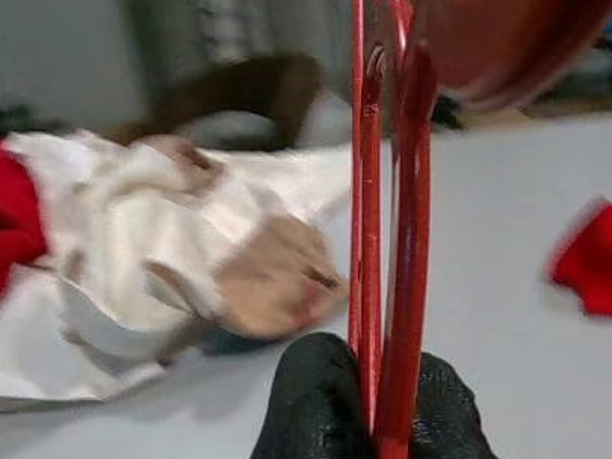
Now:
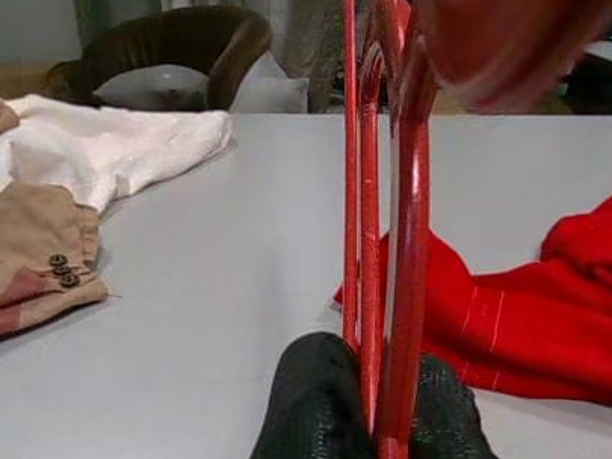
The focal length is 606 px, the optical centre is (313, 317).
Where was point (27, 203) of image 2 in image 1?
[279, 229]
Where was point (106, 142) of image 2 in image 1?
[279, 179]
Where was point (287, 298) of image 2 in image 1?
[507, 277]
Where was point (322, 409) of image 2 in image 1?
on the gripper
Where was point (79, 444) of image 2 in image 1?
hidden
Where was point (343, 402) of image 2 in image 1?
on the gripper
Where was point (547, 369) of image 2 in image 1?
out of view
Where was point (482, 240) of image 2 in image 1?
out of view
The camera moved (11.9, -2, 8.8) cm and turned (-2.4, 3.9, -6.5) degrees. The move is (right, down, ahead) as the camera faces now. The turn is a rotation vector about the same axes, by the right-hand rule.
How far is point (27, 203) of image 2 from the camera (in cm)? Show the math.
Match in image 1: (279, 229)
Lens distortion: small
With the camera's turn undone = (279, 229) rotated by (2.4, -3.9, 6.5) degrees = (249, 197)
Disparity in x = 249 - 27 = 222 px
Pixels from centre = 249 - 313 = -64 px
Depth = (focal length * move right - pixels from centre * move ahead) / disparity = (606 * 11.9 - (-64) * 8.8) / 222 = (7211.4 - (-563.2)) / 222 = 7774.6 / 222 = 35.0 cm
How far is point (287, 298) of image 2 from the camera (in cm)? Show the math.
Match in image 1: (507, 277)
Lens distortion: small
With the camera's turn undone = (507, 277) rotated by (2.4, -3.9, 6.5) degrees = (468, 272)
Disparity in x = 468 - 287 = 181 px
Pixels from centre = 468 - 313 = 155 px
Depth = (focal length * move right - pixels from centre * move ahead) / disparity = (606 * 11.9 - 155 * 8.8) / 181 = (7211.4 - 1364) / 181 = 5847.4 / 181 = 32.3 cm
